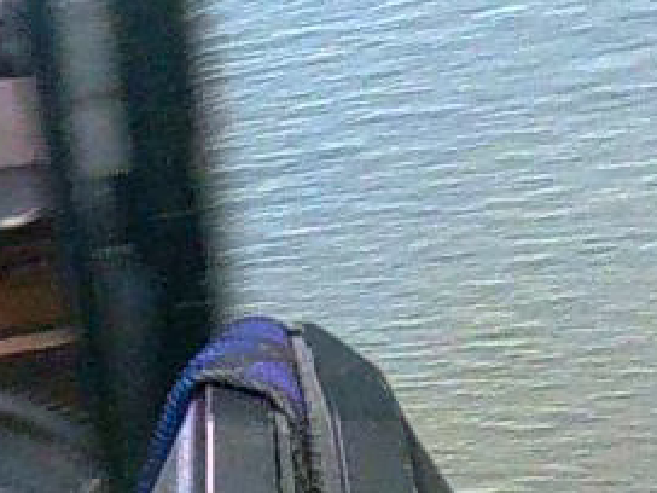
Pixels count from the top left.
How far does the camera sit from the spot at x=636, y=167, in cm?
28.9 cm
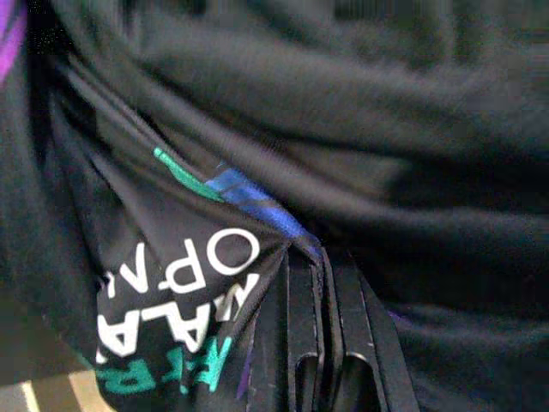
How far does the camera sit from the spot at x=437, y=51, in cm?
7.0 cm
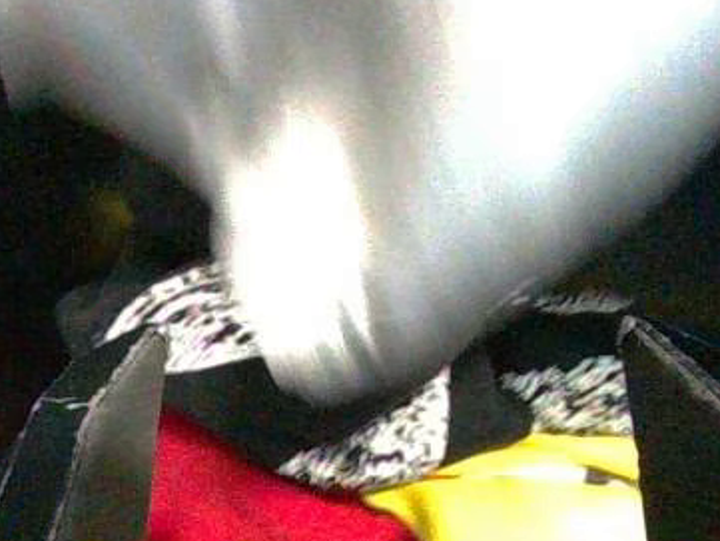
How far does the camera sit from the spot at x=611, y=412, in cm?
20.3 cm
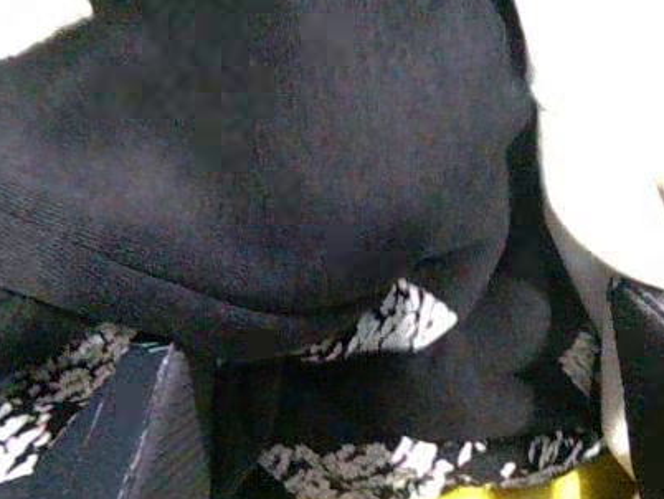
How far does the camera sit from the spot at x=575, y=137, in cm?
10.0 cm
